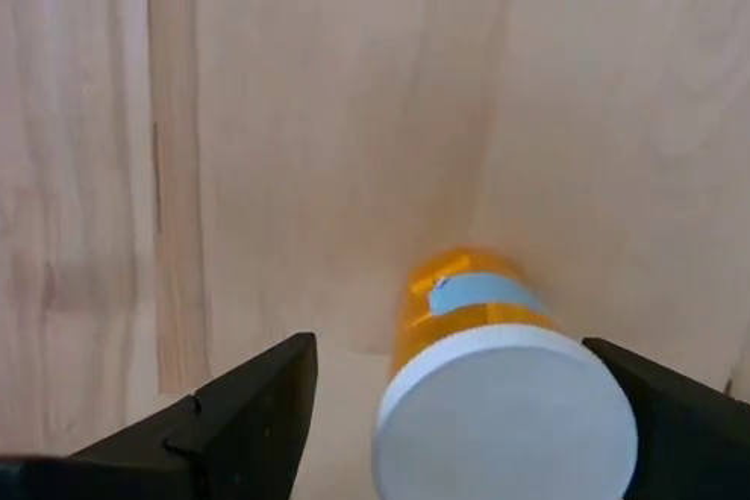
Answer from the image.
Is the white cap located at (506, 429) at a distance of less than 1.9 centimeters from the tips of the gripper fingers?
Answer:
No
